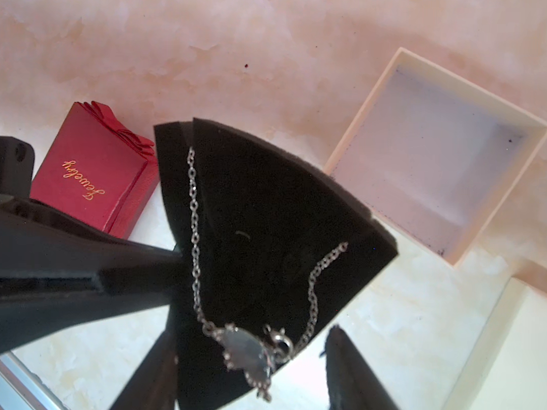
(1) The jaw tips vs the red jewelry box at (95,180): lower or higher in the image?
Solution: lower
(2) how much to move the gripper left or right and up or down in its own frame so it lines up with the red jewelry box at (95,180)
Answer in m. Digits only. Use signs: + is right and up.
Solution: (-0.113, -0.038)
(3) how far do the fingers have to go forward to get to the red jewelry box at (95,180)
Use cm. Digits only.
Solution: 15.3
